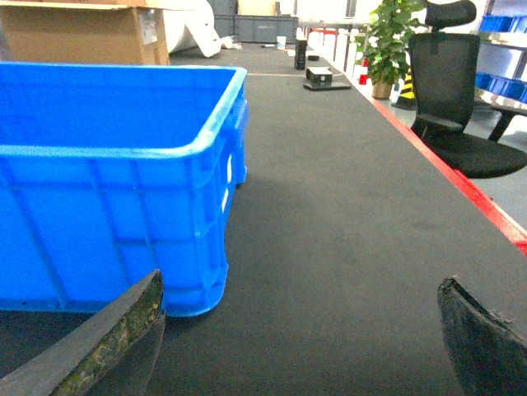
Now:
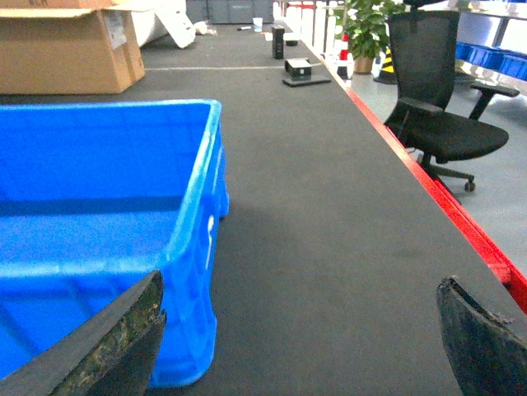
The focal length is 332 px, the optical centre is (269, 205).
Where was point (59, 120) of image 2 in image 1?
[91, 78]
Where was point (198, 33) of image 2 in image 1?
[223, 47]
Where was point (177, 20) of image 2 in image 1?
[205, 31]
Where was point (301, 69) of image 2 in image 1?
[322, 76]
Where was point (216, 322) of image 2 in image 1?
[228, 267]
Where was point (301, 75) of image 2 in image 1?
[322, 81]
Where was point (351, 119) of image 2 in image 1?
[370, 118]
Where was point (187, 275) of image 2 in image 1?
[206, 183]
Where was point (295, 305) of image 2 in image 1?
[309, 260]
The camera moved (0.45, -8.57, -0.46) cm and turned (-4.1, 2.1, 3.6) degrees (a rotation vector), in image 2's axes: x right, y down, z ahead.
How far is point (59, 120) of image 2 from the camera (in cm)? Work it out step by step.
In image 1: (91, 78)
Lens distortion: small
With the camera's turn undone = (91, 78) rotated by (4.1, -2.1, -3.6) degrees = (60, 59)
Shift in y = 59 - 120 = -61 px
Pixels from centre = 59 - 205 = -146 px
Depth = (focal length * move down - pixels from centre * move ahead) / shift = (332 * (-8.57) - (-146) * (-0.46)) / (-61) = (-2845.24 - 67.16) / (-61) = -2912.4 / (-61) = 47.7 cm
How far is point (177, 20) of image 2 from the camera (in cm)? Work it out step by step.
In image 1: (205, 31)
Lens distortion: small
With the camera's turn undone = (205, 31) rotated by (4.1, -2.1, -3.6) degrees = (177, 3)
Shift in y = 3 - 20 = -17 px
Pixels from centre = 3 - 205 = -202 px
Depth = (focal length * move down - pixels from centre * move ahead) / shift = (332 * (-8.57) - (-202) * (-0.46)) / (-17) = (-2845.24 - 92.92) / (-17) = -2938.16 / (-17) = 172.8 cm
